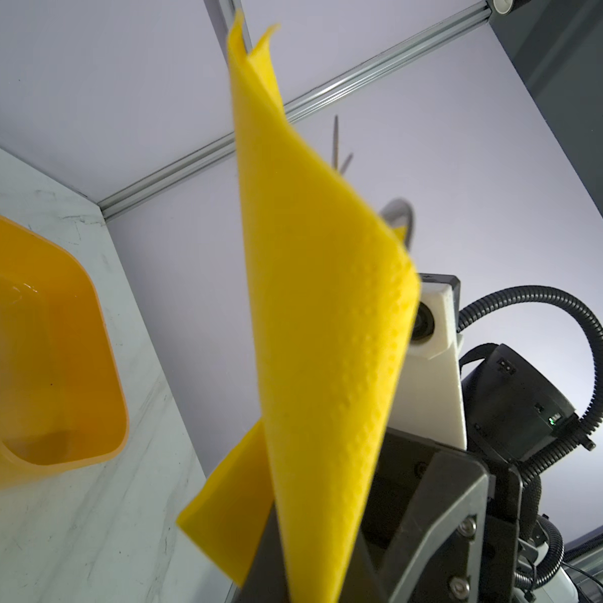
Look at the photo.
<question>Measure the gap from the fingertips to the orange-yellow plastic tub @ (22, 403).</question>
<answer>39.4 cm</answer>
